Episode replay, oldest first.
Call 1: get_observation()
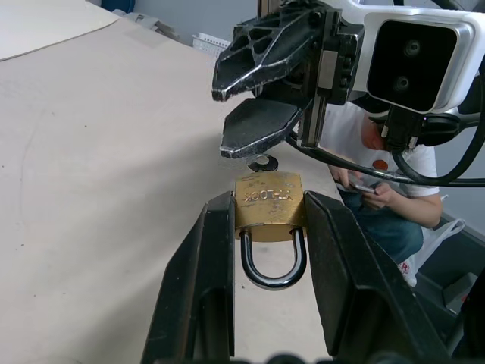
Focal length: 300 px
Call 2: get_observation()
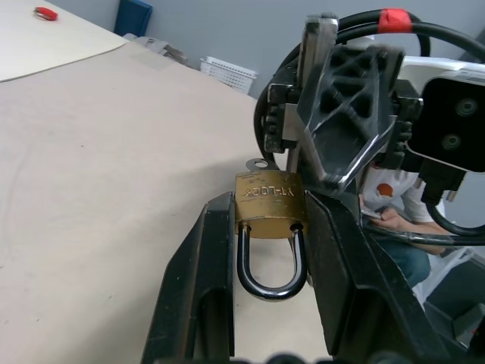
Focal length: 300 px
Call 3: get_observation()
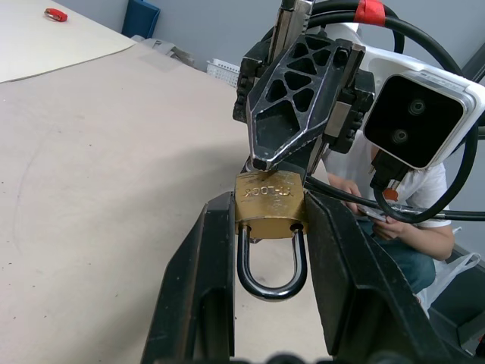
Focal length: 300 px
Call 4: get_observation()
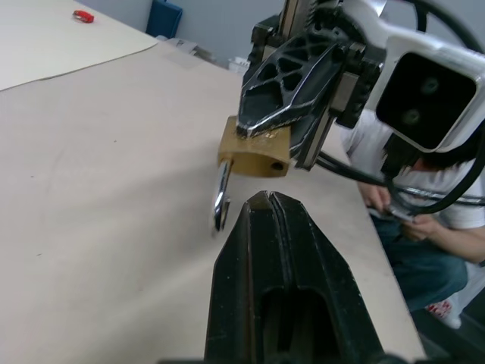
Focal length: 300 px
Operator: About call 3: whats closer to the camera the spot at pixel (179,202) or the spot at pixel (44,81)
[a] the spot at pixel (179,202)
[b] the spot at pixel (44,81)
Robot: a
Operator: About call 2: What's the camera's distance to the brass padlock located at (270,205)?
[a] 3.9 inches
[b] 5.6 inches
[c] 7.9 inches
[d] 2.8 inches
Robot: a
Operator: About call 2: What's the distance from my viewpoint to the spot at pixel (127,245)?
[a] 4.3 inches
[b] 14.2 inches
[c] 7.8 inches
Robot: c
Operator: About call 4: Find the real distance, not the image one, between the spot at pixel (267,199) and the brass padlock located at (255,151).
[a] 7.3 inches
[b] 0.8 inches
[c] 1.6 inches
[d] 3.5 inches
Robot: b
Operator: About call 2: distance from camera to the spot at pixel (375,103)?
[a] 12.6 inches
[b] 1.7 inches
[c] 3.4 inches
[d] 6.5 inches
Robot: c
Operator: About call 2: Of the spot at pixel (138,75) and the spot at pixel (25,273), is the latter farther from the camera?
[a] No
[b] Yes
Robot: a
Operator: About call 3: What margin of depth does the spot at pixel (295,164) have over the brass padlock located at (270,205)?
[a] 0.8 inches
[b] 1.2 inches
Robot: b
